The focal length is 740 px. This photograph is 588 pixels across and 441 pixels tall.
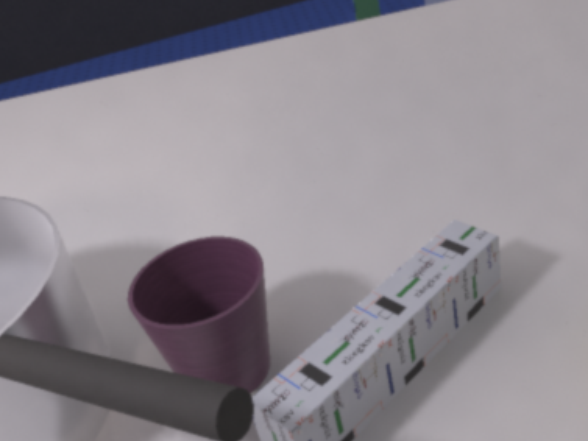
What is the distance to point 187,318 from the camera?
1.681 feet

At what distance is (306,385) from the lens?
0.419 m

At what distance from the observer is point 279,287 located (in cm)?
56.6

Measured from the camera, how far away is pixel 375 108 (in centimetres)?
76.8

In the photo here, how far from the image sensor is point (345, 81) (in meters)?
0.832

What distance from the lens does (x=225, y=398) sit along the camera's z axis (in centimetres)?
29.3

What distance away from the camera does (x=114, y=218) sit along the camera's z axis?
690 mm

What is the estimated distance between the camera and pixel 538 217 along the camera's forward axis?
572 mm

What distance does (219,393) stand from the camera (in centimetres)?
29.6
